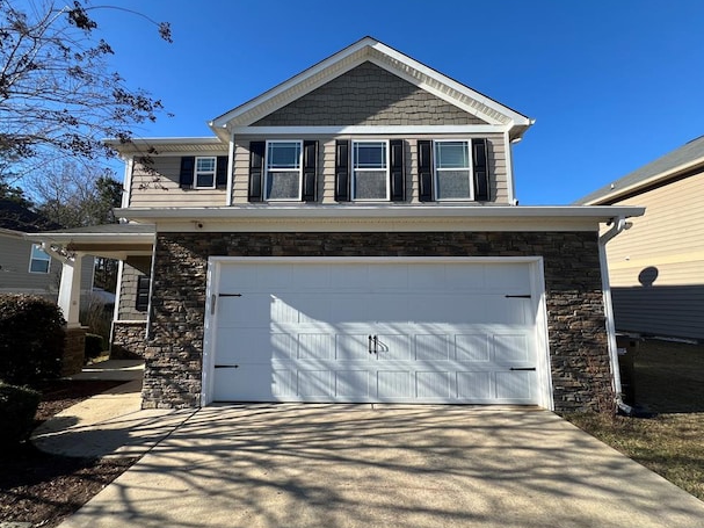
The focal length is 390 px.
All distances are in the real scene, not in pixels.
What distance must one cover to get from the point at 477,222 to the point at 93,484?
19.4 feet

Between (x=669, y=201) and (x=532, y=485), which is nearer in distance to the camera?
(x=532, y=485)

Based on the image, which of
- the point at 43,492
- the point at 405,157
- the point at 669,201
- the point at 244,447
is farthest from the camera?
the point at 669,201

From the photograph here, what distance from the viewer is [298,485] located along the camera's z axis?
368 centimetres

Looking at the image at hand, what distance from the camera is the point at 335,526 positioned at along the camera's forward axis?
305 centimetres

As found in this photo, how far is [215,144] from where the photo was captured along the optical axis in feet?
34.8

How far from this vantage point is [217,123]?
9.41 m

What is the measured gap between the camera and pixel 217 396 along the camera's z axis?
630 centimetres

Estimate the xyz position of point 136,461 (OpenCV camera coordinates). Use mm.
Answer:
(-2321, 2118, 4215)

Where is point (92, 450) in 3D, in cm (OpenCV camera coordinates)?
(-299, 215, 451)

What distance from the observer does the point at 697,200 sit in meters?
12.8

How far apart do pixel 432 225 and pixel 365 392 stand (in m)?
2.90

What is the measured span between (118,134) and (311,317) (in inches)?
154

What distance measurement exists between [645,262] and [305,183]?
44.5 feet

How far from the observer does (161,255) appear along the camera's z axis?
20.7ft

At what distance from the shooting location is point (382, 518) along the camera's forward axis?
10.4 feet

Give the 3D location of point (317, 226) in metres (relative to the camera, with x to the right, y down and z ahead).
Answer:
(-0.57, -0.61, 6.44)

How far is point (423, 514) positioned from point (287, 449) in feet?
6.07

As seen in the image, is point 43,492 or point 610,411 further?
point 610,411

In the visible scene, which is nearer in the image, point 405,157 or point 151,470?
point 151,470

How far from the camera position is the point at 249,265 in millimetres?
6493

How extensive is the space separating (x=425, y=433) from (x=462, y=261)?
9.01 ft

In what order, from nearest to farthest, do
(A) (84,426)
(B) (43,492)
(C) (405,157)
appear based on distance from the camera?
1. (B) (43,492)
2. (A) (84,426)
3. (C) (405,157)
